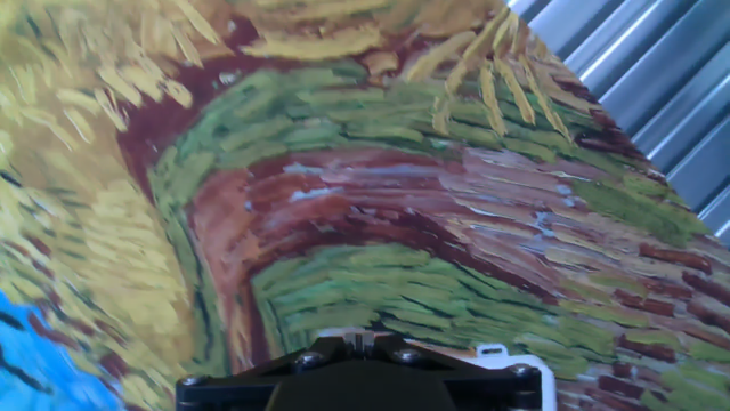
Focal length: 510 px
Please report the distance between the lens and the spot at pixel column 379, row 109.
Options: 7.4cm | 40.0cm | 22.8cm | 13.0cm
40.0cm
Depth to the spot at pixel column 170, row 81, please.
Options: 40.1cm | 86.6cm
40.1cm
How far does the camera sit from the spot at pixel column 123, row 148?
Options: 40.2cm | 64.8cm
40.2cm
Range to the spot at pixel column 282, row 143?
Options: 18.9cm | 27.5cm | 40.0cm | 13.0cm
40.0cm
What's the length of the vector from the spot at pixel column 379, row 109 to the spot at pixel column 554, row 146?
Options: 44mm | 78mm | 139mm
139mm
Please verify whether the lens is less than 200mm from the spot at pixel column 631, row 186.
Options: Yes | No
No
